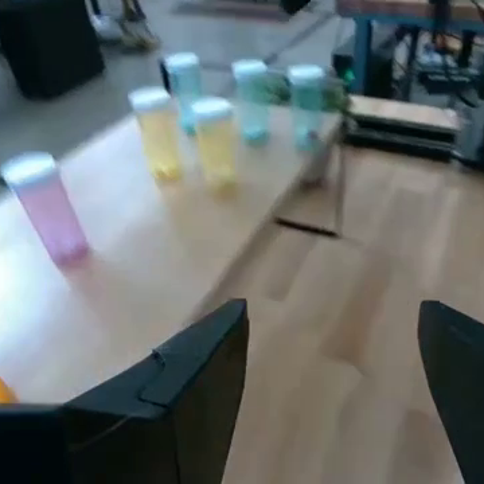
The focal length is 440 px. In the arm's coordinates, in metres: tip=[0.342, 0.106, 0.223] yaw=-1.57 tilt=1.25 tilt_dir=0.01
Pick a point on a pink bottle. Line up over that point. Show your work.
Pink bottle: pixel (51, 213)
Spot straight below the gripper: below the image
Offset right in the image: about -0.153 m
Offset up in the image: about 0.128 m
Image right, in the arm's axes = (cos(yaw), sin(yaw)) = (cos(-1.57), sin(-1.57)) = (0.001, -1.000)
Image up, in the arm's axes = (-sin(yaw), cos(yaw)) = (1.000, 0.001)
Move = offset right * image right + offset up * image up = -0.153 * (0.001, -1.000) + 0.128 * (1.000, 0.001) = (0.128, 0.153) m
Goal = tip + move = (0.342, 0.106) + (0.128, 0.153) = (0.470, 0.259) m
Length of the move = sqrt(0.128^2 + 0.153^2) = 0.199 m
Lined up to begin with (within 0.02 m)? 0.199 >= 0.02, so no
